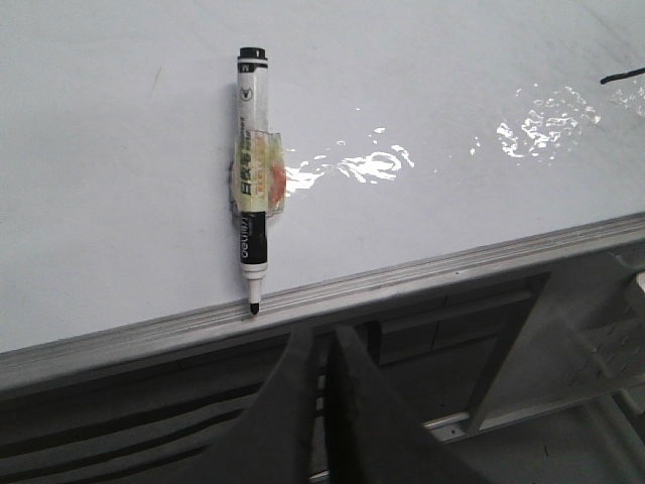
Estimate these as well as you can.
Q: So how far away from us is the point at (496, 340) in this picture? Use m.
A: about 0.492 m
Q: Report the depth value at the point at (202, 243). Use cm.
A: about 27.2 cm
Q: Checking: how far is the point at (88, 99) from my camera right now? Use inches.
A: about 9.9 in
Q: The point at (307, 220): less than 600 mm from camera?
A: yes
